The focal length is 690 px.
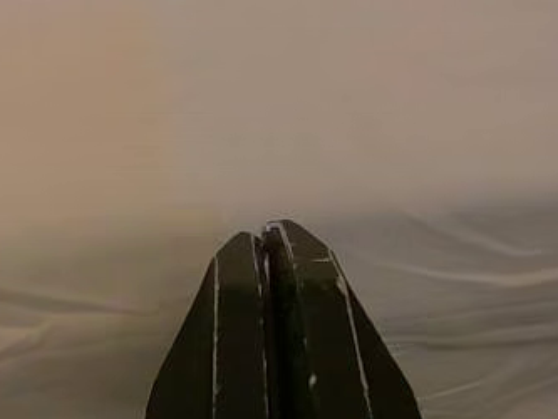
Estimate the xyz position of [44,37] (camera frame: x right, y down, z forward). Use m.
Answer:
(-0.067, -0.049, 0.188)

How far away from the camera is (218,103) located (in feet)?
0.593

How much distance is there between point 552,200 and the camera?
0.189 meters

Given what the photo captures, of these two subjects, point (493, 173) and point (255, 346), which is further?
point (493, 173)

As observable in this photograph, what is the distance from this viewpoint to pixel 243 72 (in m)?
0.185

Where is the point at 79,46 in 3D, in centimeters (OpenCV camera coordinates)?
(-5.6, -4.6, 18.6)

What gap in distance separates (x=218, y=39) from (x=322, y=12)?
0.100 ft

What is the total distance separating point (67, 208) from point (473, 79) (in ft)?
0.370

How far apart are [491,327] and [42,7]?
0.557 ft

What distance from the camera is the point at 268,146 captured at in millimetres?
178

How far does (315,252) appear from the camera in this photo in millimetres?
87

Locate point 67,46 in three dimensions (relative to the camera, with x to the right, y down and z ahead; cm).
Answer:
(-5.9, -4.6, 18.6)

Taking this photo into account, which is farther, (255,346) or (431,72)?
(431,72)

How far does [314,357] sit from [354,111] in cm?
11.8

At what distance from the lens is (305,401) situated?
7.1cm

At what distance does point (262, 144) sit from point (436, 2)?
0.220 feet

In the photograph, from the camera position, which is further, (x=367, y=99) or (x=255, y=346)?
(x=367, y=99)

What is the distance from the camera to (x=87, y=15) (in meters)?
0.191

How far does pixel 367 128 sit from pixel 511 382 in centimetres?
15.2

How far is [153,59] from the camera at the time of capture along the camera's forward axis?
185 millimetres

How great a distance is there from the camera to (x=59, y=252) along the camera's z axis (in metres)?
0.175
